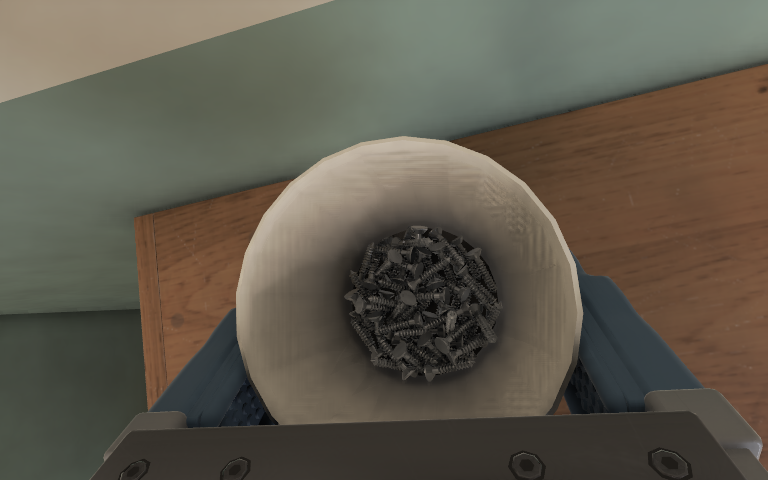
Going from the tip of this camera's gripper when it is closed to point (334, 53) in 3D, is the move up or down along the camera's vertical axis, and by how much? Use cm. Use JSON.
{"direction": "up", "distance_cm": 9.8}

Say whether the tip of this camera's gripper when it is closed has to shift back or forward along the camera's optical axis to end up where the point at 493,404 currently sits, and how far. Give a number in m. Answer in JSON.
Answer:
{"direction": "back", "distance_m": 0.041}

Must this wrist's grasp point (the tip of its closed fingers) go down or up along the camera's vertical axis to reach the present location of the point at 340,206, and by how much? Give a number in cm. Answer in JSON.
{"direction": "up", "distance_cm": 2.8}

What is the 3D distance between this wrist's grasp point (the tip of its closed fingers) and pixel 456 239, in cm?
3.2

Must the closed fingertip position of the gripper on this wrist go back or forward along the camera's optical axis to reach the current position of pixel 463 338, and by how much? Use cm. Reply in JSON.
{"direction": "forward", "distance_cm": 1.9}

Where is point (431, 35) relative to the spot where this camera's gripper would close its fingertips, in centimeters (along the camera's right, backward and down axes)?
(0.9, -1.7, -10.5)

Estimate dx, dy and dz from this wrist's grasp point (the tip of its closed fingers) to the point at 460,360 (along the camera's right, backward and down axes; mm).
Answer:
(19, -8, 32)

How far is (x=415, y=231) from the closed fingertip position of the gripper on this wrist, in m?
0.028

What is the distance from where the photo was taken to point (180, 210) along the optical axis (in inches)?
12.24

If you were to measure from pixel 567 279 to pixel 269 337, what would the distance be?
80 mm

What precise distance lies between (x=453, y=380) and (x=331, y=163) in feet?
0.329

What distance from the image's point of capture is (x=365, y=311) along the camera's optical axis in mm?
174

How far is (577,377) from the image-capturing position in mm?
102

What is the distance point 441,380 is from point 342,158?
10.4 cm

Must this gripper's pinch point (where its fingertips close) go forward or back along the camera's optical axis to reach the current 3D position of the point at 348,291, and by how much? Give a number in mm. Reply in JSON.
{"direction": "forward", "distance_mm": 25}

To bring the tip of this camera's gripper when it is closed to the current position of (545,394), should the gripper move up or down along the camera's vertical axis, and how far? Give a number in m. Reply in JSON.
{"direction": "down", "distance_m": 0.018}

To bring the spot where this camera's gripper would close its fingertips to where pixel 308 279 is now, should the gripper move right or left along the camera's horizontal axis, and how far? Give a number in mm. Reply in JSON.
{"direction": "left", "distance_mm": 38}

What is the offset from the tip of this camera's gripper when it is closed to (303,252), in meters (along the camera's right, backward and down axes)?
(-0.038, 0.024, -0.013)

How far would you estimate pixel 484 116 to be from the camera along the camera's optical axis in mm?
258

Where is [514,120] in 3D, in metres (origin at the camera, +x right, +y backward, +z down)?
(0.091, -0.273, -0.083)
